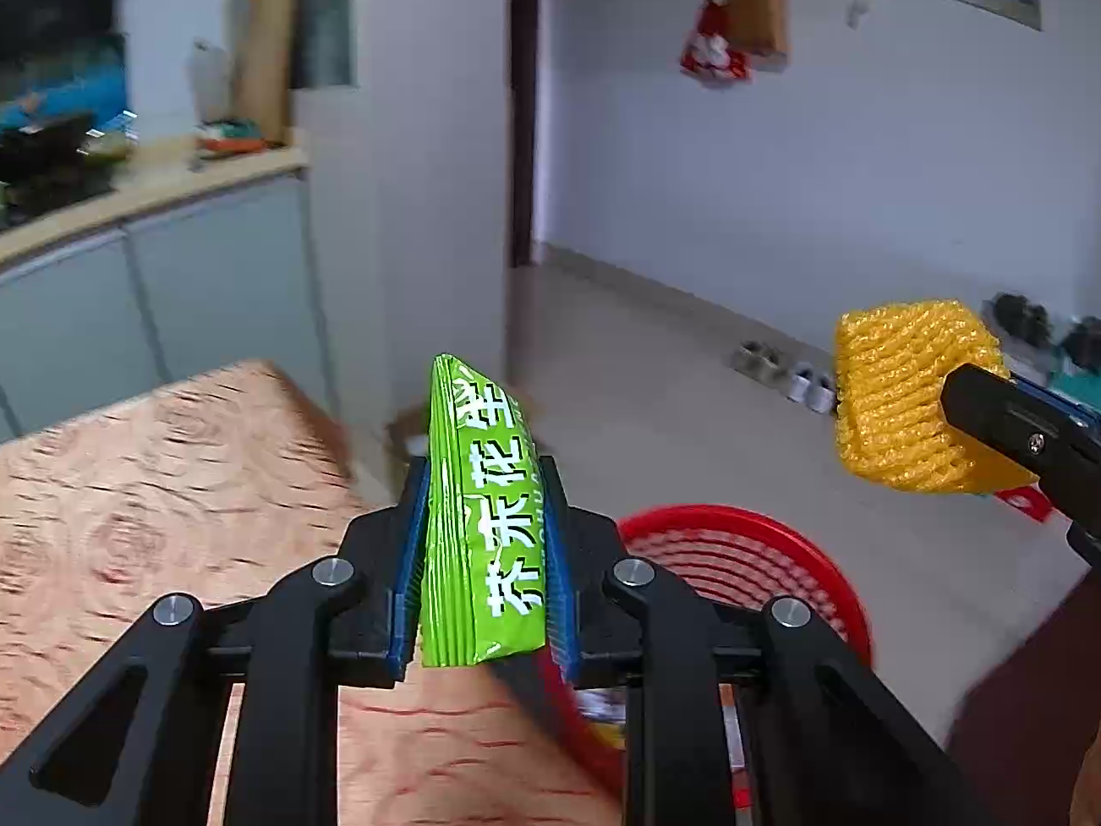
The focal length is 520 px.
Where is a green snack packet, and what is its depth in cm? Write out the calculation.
Pixel: (484, 512)
Opposite edges: (428, 510), (542, 510)
Size in pixels = 542 - 428 = 114 px
True size ~ 2.1 cm
Depth = focal length * true size / size in pixels = 520 * 2.1 / 114 = 9.6 cm
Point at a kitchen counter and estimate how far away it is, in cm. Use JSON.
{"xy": [53, 233], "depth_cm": 68.5}
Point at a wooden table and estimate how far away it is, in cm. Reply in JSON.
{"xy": [80, 547], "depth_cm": 26.2}
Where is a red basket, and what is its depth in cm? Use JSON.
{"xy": [747, 556], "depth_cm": 30.9}
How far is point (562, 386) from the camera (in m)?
1.614
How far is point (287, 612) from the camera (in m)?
0.065
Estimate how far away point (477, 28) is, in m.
0.815
